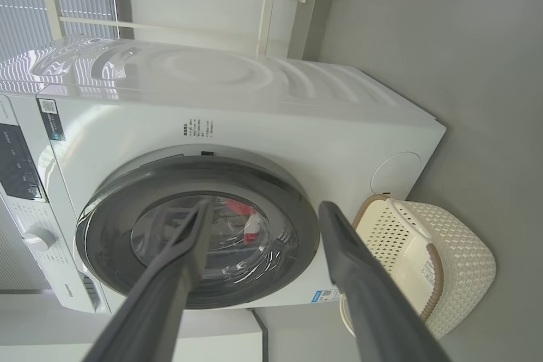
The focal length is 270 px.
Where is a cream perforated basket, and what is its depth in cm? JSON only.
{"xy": [458, 258], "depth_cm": 39.0}
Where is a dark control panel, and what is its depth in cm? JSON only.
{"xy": [9, 158], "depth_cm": 43.2}
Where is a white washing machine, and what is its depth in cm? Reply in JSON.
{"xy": [236, 106], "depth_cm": 43.1}
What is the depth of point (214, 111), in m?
0.42
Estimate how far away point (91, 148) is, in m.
0.43
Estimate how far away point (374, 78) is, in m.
0.77
